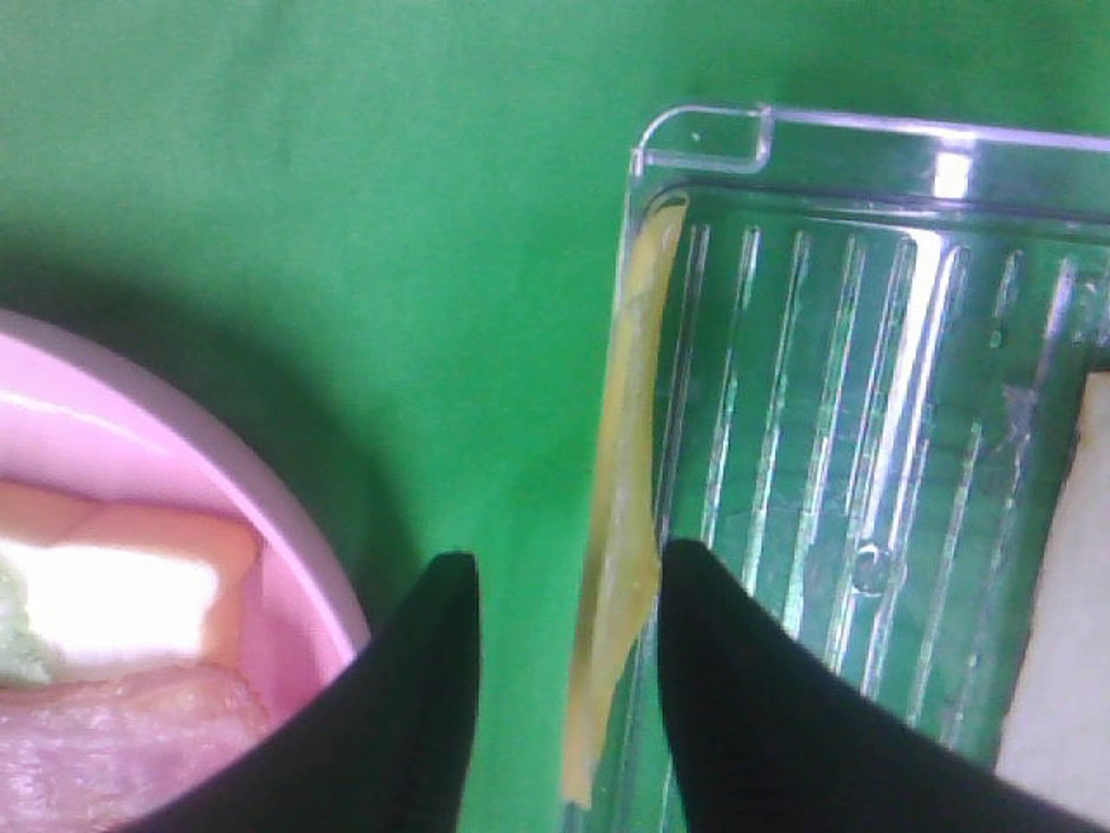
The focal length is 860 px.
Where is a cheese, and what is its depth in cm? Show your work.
Pixel: (129, 589)
Endpoints: (104, 676), (131, 505)
Span in the image = √((131 - 104)² + (676 - 505)²) = 173 px
Actual span ≈ 3.7 cm
Depth = focal length · actual span / span in the image = 860 · 3.7 / 173 = 18.4 cm
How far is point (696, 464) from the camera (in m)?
0.205
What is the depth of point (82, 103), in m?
0.193
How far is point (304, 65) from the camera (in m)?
0.188
